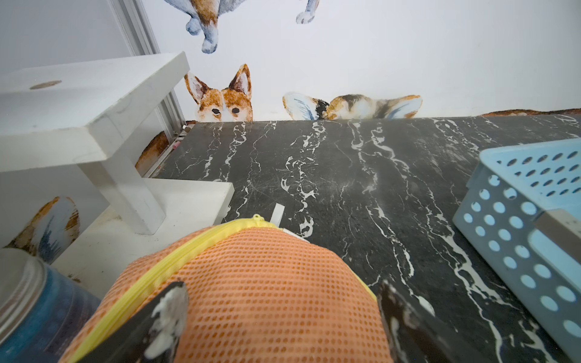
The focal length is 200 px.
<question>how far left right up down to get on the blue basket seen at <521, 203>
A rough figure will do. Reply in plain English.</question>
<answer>Go 176mm to the right and 4mm up.</answer>
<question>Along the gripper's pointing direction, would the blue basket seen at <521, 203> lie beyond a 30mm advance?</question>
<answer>yes</answer>
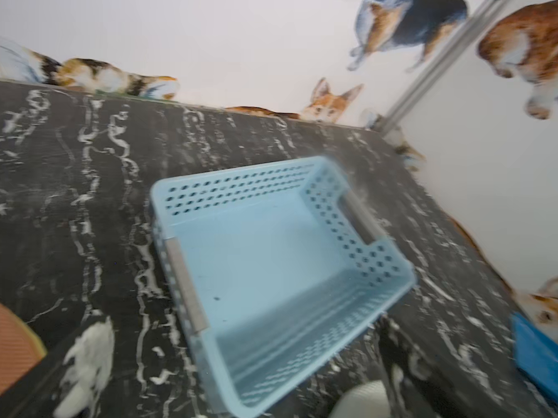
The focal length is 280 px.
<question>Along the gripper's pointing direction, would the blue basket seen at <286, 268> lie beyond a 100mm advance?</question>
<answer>yes</answer>
